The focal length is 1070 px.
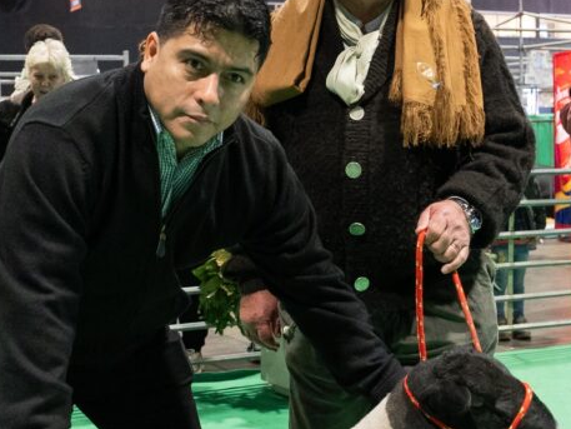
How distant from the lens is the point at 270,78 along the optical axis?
2.36 meters

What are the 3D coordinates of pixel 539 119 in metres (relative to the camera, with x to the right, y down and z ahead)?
(2.70, -1.01, 11.44)

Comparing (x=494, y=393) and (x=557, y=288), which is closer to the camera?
(x=494, y=393)

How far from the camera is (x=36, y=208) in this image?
1.60m

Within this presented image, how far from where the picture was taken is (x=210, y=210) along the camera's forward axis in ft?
6.11

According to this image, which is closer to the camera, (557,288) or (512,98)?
(512,98)

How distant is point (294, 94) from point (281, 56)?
9cm

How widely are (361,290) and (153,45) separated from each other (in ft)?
2.61

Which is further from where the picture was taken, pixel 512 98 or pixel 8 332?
pixel 512 98

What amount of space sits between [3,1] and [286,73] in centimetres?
1700

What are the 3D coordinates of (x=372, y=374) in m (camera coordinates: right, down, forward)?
(0.16, 0.30, 1.99)

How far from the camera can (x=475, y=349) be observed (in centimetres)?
203

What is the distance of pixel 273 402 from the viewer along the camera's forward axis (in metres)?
5.14

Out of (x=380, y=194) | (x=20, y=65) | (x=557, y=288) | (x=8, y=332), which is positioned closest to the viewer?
(x=8, y=332)

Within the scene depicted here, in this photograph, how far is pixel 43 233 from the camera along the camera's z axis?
5.26 ft

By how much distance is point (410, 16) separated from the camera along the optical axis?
2285mm

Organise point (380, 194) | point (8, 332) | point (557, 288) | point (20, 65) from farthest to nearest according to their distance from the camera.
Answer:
1. point (20, 65)
2. point (557, 288)
3. point (380, 194)
4. point (8, 332)

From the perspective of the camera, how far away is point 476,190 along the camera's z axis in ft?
7.22

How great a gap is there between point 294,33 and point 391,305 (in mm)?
631

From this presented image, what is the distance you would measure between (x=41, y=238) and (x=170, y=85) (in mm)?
308

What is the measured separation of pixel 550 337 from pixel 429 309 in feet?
15.9

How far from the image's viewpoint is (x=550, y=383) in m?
5.38

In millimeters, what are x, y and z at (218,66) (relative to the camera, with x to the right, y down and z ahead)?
(-103, -226, 1659)
